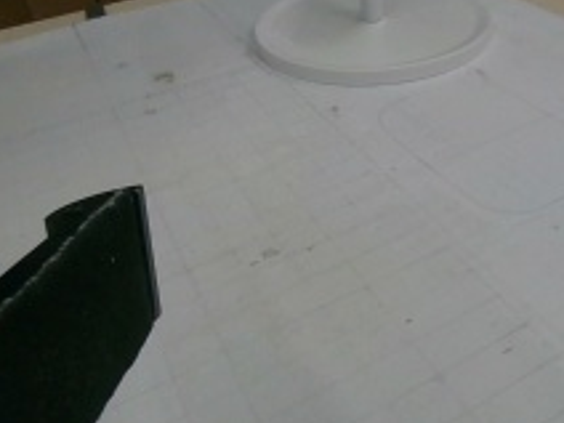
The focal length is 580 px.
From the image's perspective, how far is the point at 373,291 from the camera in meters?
0.270

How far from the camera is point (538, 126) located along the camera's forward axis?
352 millimetres

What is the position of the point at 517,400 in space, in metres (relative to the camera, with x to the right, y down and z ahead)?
(0.090, 0.073, 0.214)

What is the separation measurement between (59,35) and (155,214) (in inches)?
13.49

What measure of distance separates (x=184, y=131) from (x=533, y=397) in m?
0.289

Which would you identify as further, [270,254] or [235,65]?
[235,65]

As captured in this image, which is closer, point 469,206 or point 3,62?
point 469,206

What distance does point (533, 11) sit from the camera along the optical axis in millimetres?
497

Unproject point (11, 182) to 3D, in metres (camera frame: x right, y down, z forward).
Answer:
(-0.170, -0.019, 0.396)

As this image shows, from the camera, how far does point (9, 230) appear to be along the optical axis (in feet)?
1.165

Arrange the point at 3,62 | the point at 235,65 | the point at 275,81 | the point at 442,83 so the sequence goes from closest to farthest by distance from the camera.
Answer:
1. the point at 442,83
2. the point at 275,81
3. the point at 235,65
4. the point at 3,62

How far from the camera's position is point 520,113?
36.9cm

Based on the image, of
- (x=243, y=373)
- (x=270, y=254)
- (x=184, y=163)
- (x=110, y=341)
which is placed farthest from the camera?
(x=184, y=163)

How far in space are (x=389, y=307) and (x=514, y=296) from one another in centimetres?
5.7

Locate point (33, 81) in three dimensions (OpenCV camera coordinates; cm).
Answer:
(-20.9, -11.2, 52.1)

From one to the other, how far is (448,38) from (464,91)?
75 millimetres

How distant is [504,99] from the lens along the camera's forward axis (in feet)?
1.260

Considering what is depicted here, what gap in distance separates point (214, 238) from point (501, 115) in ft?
0.674

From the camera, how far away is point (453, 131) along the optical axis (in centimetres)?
36.4

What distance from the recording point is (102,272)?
0.260ft

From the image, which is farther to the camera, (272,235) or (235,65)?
(235,65)

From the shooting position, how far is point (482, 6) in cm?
49.2

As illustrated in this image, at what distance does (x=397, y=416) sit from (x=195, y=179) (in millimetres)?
201
